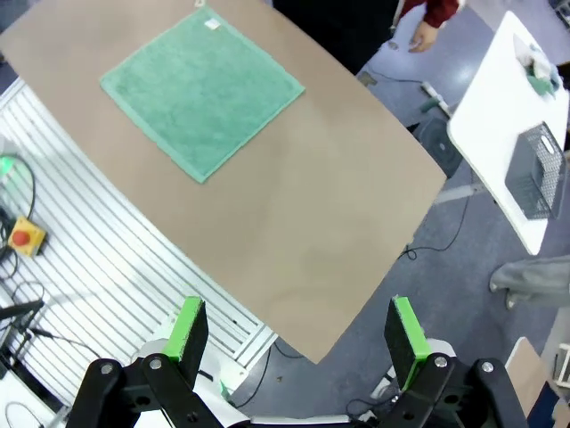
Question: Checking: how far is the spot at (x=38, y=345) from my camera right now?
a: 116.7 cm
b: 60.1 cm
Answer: b

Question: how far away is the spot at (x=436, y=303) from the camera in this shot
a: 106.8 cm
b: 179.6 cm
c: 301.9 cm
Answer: b

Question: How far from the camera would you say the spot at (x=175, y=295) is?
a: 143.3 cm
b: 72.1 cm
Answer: b

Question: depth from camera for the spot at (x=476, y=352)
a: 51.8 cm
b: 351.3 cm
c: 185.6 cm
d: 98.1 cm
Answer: c

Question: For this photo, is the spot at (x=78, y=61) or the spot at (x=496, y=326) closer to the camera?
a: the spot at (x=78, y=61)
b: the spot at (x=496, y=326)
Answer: a

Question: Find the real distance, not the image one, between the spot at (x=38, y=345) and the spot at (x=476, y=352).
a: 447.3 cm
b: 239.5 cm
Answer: b

